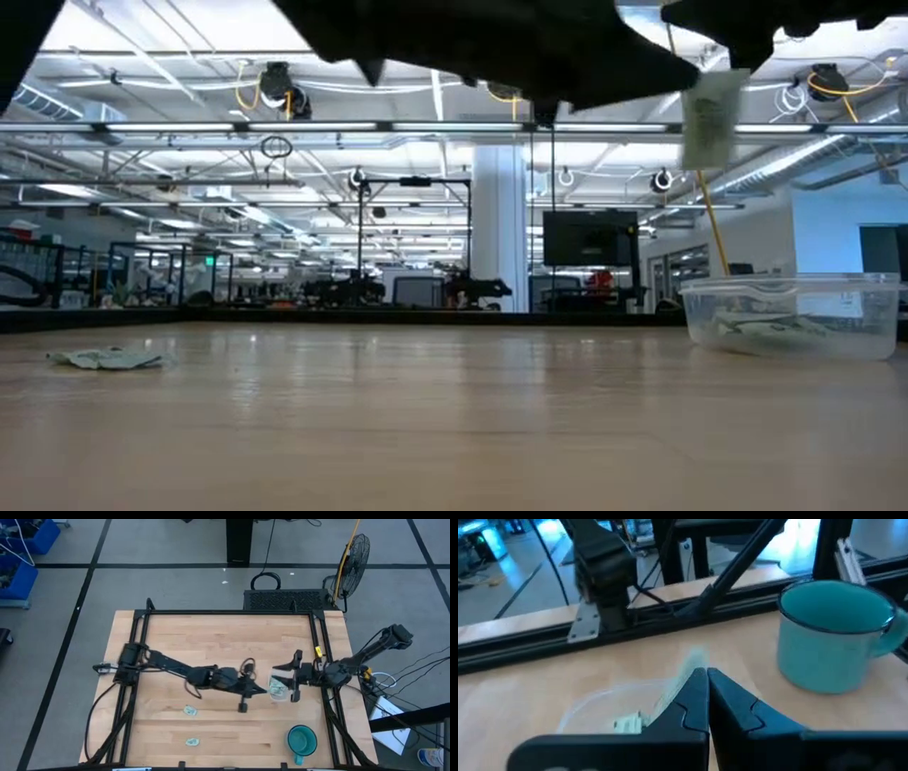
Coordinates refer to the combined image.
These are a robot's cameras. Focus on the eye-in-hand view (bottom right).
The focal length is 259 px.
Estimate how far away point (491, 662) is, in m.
0.420
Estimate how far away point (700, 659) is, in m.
0.368
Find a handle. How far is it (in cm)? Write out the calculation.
Location: (893, 635)
Edges: (882, 655), (907, 614)
Apparent size = sqrt((907 - 882)**2 + (655 - 614)**2) = 48 px
Real size ~ 5.2 cm
Depth = focal length * real size / apparent size = 259 * 5.2 / 48 = 28.1 cm
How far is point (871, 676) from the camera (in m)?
0.299
